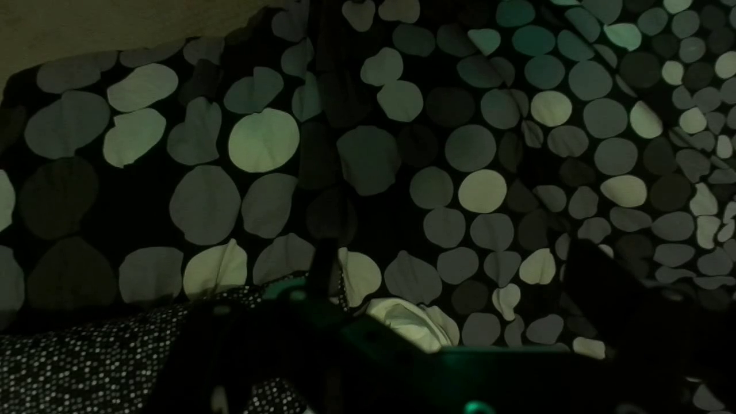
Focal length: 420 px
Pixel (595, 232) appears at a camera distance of 57 centimetres.
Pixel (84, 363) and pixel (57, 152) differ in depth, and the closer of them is pixel (84, 363).
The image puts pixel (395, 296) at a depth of 55 centimetres.
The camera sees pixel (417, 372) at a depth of 8 centimetres.
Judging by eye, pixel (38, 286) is 55 centimetres from the camera.
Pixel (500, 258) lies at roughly 55 centimetres from the camera.
